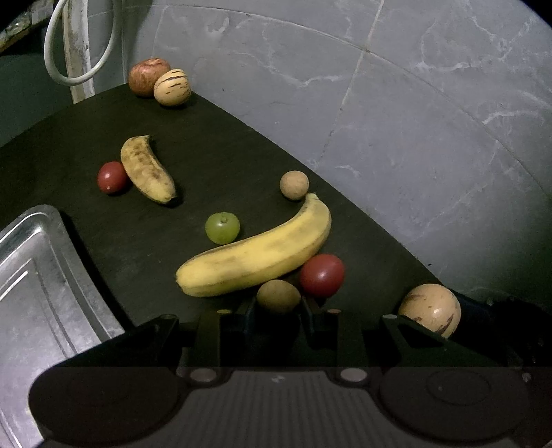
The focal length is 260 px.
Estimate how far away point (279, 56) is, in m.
0.216
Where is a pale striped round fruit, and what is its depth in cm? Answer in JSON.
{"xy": [171, 89], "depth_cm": 26.4}
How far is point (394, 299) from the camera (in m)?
0.198
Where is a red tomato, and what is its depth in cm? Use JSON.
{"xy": [323, 274], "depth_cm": 16.3}
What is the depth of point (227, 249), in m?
0.156
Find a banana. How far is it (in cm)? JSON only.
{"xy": [240, 265], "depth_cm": 15.1}
